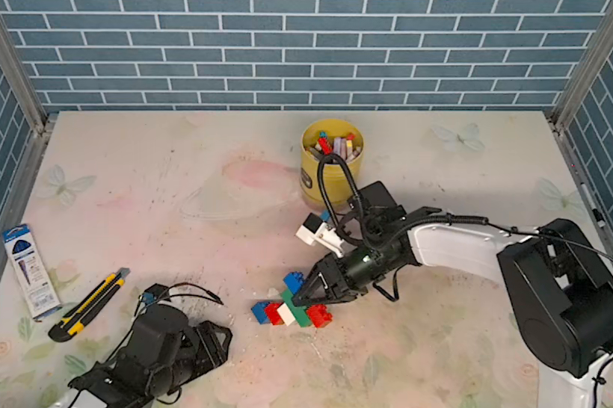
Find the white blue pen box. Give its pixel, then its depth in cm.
(35, 282), 95.9 cm
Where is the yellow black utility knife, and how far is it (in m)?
(72, 323), 0.908 m
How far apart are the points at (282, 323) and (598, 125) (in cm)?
79.9
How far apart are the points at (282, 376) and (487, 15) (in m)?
0.771
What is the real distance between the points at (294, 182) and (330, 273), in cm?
32.0
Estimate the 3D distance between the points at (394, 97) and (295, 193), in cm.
33.4
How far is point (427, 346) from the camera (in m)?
0.905
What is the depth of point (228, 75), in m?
1.182
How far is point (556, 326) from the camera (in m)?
0.521
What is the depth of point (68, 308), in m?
0.941
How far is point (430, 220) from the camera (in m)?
0.714
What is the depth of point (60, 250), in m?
1.012
